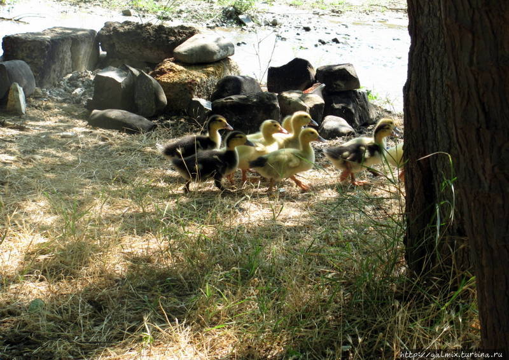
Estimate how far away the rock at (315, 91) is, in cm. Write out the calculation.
Edges: (302, 91), (323, 96)
Physical size ≈ 28.2 cm
Size in the image = sqrt((323 - 302)^2 + (96 - 91)^2) = 22 px
Focal length ≈ 540 px
Distance = focal length * physical size / size in the image = 540 * 28.2 / 22 = 692.2 cm
